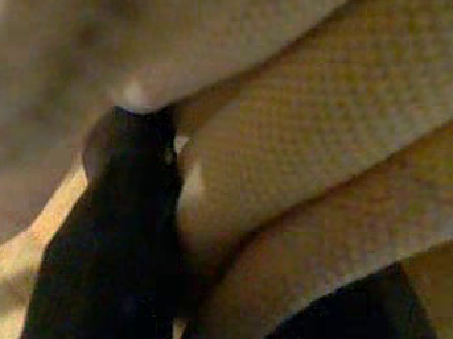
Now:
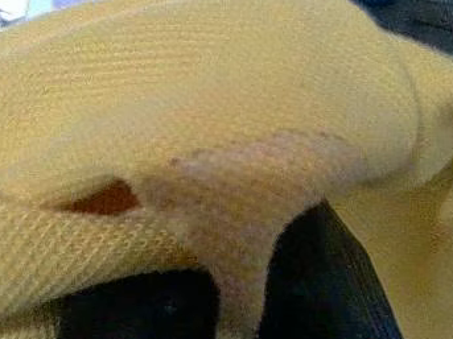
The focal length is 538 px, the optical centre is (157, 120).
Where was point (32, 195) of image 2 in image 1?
moved
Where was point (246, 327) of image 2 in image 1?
moved
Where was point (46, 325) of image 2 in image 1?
moved
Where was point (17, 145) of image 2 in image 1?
moved
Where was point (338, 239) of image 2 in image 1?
on the gripper
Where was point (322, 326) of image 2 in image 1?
on the gripper
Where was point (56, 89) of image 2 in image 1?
moved
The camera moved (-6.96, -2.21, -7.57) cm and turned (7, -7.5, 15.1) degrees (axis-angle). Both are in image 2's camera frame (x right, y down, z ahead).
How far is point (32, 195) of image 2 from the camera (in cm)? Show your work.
Same point in image 1: it moved, so can't triangulate
Depth ~ 6.1 cm
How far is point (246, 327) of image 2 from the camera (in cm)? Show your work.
Same point in image 1: it moved, so can't triangulate
Depth ~ 6.1 cm
